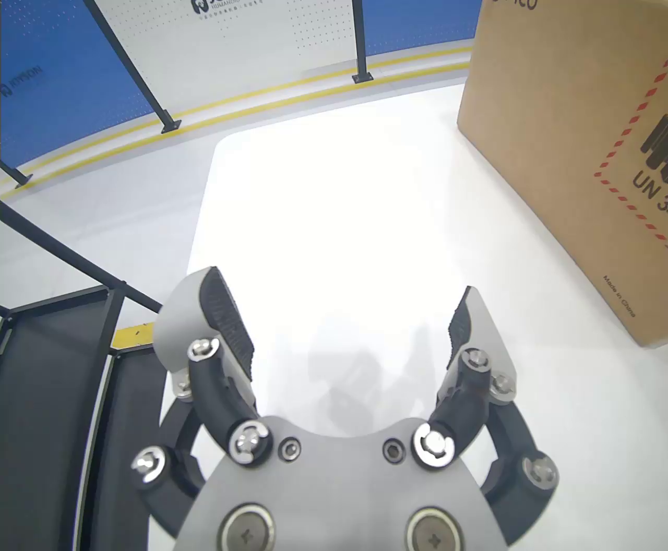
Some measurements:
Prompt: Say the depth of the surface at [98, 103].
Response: about 155.4 centimetres

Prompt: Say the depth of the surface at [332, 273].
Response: about 22.8 centimetres

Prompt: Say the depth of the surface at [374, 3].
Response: about 142.5 centimetres

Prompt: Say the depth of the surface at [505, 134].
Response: about 23.5 centimetres

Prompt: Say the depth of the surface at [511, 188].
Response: about 24.9 centimetres

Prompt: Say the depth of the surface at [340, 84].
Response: about 175.7 centimetres

